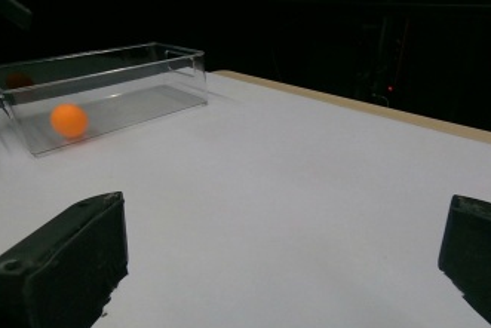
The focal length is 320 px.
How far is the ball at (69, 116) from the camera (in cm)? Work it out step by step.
Actual size ≈ 4.1 cm
Edge pixels: (69, 104), (69, 138)
Size in the image = 138 - 104 = 34 px
Distance from the camera = focal length * actual size / size in the image = 320 * 4.1 / 34 = 38.6 cm
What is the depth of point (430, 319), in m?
0.181
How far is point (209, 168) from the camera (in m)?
0.336
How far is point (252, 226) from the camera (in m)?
0.256
